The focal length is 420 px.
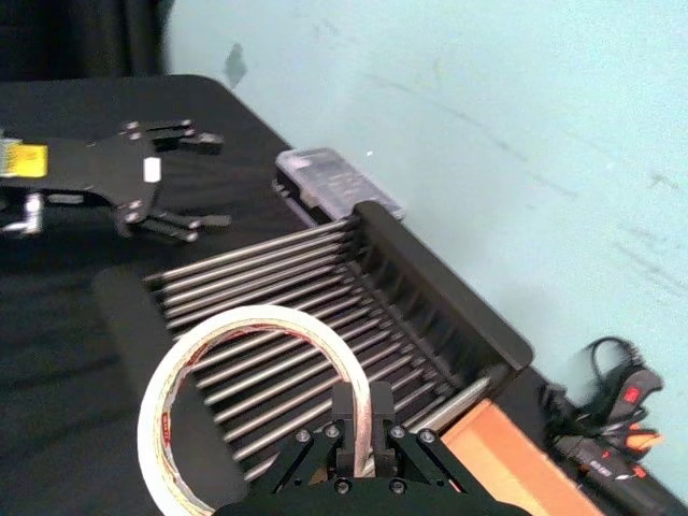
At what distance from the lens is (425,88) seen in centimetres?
44.5

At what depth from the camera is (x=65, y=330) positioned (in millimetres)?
351

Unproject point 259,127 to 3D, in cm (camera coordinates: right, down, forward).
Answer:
(-14.1, -22.2, 68.4)

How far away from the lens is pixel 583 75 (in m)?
0.328

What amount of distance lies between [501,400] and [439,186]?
0.231 meters

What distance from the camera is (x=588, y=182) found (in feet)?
1.139

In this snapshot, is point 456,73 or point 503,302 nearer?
point 456,73

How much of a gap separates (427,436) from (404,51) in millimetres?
419

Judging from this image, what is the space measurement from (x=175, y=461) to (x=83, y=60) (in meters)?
0.917

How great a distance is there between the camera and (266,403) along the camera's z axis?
1.106 feet

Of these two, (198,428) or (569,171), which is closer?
(198,428)

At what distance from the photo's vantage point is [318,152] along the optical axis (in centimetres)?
56.1

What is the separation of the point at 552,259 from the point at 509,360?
123mm

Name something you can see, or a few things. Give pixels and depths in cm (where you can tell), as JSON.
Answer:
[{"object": "ring", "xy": [242, 404]}, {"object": "crate", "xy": [312, 285], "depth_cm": 43.6}]

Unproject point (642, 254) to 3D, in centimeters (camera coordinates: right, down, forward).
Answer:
(23.4, -0.8, 33.2)

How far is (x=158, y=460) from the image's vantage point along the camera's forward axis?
0.540 feet

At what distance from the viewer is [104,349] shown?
1.139 ft

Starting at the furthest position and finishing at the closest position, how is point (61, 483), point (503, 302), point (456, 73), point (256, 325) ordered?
point (503, 302)
point (456, 73)
point (61, 483)
point (256, 325)
